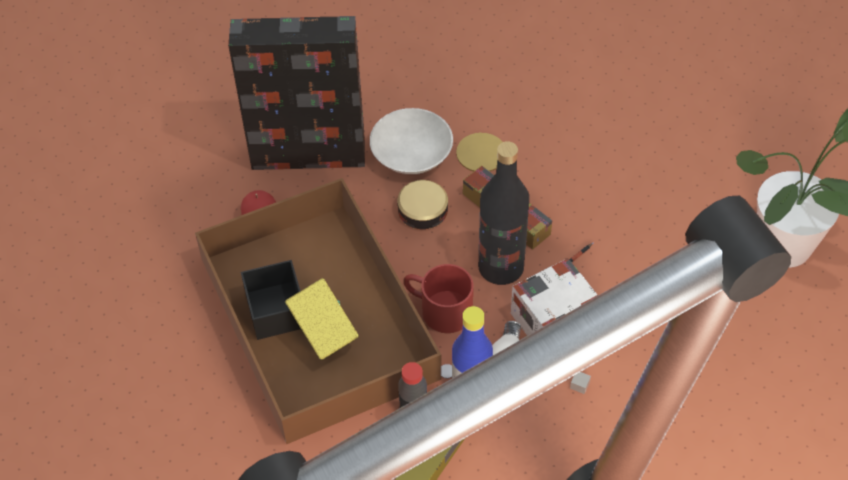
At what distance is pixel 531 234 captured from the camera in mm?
2217

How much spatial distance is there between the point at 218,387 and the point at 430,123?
0.614 metres

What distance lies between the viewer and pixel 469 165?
234.9 centimetres

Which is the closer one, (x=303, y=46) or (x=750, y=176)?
(x=303, y=46)

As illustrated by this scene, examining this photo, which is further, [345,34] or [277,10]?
[277,10]

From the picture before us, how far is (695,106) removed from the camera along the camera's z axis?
242.7 cm

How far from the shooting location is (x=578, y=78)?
2.471 m

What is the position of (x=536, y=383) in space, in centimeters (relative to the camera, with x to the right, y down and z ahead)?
(11.4, 14.6, 136.9)

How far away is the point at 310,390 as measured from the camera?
209.3cm

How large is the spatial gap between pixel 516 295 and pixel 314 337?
321mm

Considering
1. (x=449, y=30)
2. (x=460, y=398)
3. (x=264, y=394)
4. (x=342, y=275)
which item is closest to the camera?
(x=460, y=398)

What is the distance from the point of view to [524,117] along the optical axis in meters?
2.417

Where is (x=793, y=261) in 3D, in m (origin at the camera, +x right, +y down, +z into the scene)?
(0.602, 0.035, 2.198)

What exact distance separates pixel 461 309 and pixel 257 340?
33.0 centimetres

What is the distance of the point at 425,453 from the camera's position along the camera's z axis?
4.470ft

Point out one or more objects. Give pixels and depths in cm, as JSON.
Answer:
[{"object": "bin", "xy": [271, 298], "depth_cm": 219.0}, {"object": "can", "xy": [422, 204], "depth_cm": 226.2}]

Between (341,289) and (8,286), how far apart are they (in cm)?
54.9

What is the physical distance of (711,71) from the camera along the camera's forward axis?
2.476 m
